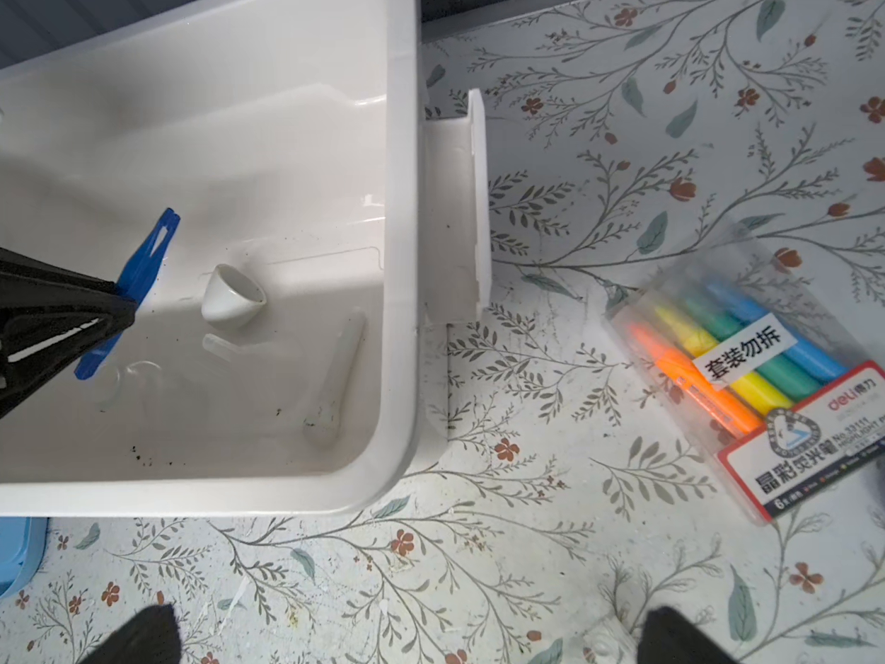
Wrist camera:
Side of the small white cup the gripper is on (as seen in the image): right
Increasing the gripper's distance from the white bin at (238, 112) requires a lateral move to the right.
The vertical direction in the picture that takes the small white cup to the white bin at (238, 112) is up.
